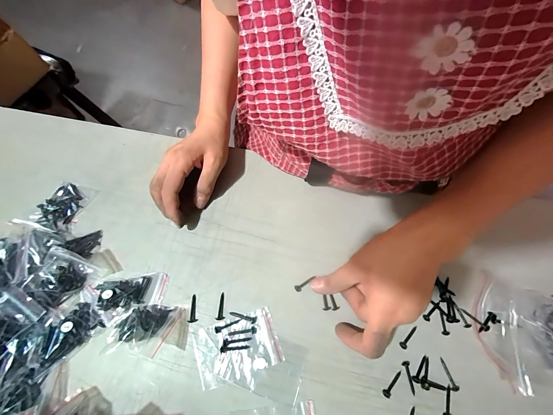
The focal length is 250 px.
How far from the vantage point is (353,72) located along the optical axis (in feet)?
0.57

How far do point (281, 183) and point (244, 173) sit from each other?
0.06 meters

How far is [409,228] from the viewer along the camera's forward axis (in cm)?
22.9

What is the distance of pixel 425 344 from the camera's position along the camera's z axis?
0.905 ft

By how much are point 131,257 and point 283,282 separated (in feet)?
0.66

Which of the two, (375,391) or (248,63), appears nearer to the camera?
(248,63)

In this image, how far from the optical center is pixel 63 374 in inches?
10.37

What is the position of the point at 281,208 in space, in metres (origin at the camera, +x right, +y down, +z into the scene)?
(0.007, 0.001, 0.349)

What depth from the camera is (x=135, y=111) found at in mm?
1605

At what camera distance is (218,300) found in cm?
29.4

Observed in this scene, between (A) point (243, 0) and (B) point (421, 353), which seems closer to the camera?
(A) point (243, 0)

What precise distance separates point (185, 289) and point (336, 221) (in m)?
0.22

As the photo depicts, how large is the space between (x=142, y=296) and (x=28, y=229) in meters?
0.17

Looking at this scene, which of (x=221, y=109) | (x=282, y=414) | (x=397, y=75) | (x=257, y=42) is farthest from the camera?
(x=221, y=109)

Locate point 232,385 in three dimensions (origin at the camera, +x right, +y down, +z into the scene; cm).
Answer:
(-4.6, 18.8, 26.0)

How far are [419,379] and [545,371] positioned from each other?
0.403ft

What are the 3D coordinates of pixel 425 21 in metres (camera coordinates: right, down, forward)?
(0.083, -0.104, 0.137)

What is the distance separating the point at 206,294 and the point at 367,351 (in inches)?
7.33

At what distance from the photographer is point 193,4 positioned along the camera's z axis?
206.4 cm

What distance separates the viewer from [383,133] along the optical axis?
20.3 centimetres

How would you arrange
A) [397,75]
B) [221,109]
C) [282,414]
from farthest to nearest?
[221,109]
[282,414]
[397,75]

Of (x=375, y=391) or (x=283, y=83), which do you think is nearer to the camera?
(x=283, y=83)

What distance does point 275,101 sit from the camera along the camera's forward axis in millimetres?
212
